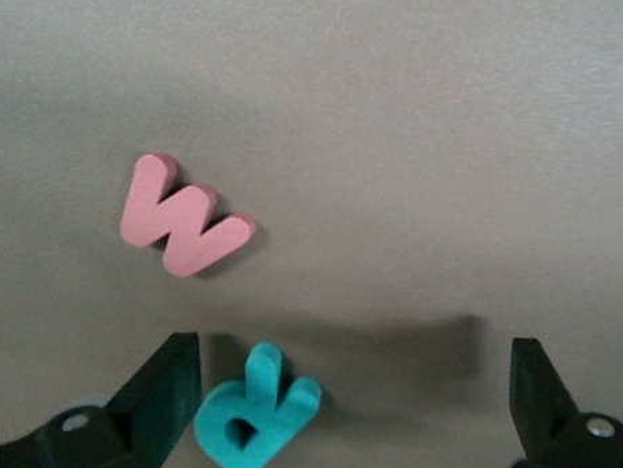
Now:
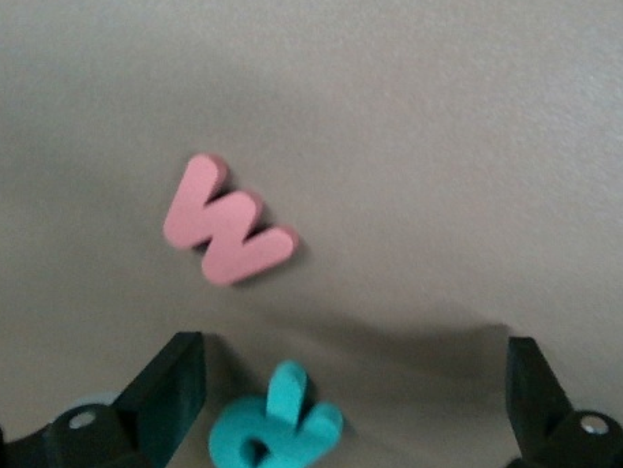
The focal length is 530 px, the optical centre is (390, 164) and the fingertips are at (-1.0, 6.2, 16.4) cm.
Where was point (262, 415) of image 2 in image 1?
[243, 396]
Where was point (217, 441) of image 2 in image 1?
[202, 426]
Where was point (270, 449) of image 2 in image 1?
[255, 427]
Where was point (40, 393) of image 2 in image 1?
[22, 394]
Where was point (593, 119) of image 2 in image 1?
[522, 74]
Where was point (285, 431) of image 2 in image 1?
[267, 409]
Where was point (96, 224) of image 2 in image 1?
[53, 233]
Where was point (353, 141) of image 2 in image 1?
[296, 123]
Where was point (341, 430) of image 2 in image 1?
[321, 401]
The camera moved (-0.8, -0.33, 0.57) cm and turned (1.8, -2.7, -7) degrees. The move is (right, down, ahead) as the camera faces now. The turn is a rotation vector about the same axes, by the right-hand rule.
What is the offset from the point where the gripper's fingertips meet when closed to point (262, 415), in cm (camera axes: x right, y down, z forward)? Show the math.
In image 1: (243, 396)
Lens distortion: small
Without the rotation = (243, 396) rotated by (-1.8, 2.7, 7) degrees = (240, 395)
Shift in x = 240 - 262 = -22 px
Pixels from centre = 240 - 390 = -150 px
Depth = (focal length · move right - pixels from centre · move ahead) / shift = (530 · (-0.8) - (-150) · 0.57) / (-22) = (-424 - (-85.5)) / (-22) = -338.5 / (-22) = 15.4 cm
Right of the camera = (x - centre x) · depth / focal length = (262 - 390) · 15.4 / 530 = -3.7 cm
Down from the camera = (y - centre y) · depth / focal length = (415 - 164) · 15.4 / 530 = 7.3 cm
From the fingertips = (right, down, depth) - fingertips = (-3.7, 7.3, 15.4) - (-1.0, 6.2, 16.4) = (-2.7, 1.1, -1.0) cm
Between the fingers? maybe
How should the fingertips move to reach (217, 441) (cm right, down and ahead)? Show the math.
In image 1: (202, 426)
Lens distortion: small
Without the rotation = (202, 426) rotated by (-1.8, 2.7, 7) degrees = (196, 419)
Shift in y = 419 - 441 = -22 px
Pixels from centre = 419 - 164 = 255 px
Depth = (focal length · move down - pixels from centre · move ahead) / shift = (530 · (-0.33) - 255 · 0.57) / (-22) = (-174.9 - 145.35) / (-22) = -320.25 / (-22) = 14.6 cm
Right of the camera = (x - centre x) · depth / focal length = (217 - 390) · 14.6 / 530 = -4.8 cm
Down from the camera = (y - centre y) · depth / focal length = (441 - 164) · 14.6 / 530 = 7.6 cm
From the fingertips = (right, down, depth) - fingertips = (-4.8, 7.6, 14.6) - (-1.0, 6.2, 16.4) = (-3.8, 1.4, -1.8) cm
Between the fingers? maybe
